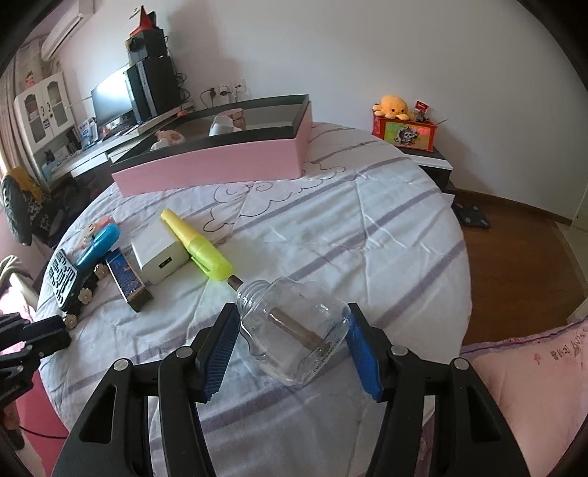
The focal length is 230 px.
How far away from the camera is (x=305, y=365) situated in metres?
0.093

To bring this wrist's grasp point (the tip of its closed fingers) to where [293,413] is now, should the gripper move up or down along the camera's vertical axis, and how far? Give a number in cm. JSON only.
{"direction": "down", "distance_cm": 4.0}

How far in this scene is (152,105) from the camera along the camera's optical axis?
2.798 ft

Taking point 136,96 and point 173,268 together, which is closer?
point 173,268

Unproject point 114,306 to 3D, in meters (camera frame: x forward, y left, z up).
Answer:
(0.140, 0.141, -0.045)

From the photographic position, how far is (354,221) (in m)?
0.173

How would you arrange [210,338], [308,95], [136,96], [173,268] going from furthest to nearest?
1. [136,96]
2. [308,95]
3. [173,268]
4. [210,338]

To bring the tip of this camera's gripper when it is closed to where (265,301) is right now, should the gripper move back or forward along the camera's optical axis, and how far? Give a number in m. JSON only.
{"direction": "back", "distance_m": 0.023}

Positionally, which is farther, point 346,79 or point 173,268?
point 346,79

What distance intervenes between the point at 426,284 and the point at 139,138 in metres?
1.187

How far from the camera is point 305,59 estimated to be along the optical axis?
0.885 m

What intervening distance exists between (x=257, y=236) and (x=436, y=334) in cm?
14.2

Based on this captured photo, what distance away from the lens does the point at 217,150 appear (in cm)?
21.8

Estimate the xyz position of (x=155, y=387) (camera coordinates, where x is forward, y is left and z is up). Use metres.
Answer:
(0.060, 0.049, -0.049)

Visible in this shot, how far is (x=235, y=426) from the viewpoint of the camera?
82 millimetres

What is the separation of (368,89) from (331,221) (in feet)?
4.038

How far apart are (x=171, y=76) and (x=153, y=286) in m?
1.417

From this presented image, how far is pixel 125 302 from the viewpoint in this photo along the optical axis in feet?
0.468

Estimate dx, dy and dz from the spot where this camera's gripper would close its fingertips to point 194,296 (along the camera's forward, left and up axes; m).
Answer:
(0.013, 0.065, 0.006)

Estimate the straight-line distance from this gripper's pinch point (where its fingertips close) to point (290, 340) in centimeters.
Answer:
3.2

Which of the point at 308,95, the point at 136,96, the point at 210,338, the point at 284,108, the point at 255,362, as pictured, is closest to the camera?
the point at 210,338

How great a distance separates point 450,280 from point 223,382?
0.502 ft

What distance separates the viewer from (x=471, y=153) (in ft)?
3.395

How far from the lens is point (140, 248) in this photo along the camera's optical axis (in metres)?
0.158

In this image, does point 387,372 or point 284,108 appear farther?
point 284,108

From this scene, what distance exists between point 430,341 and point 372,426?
56 millimetres

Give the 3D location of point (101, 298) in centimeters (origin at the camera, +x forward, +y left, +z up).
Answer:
(14.6, 16.6, -4.2)
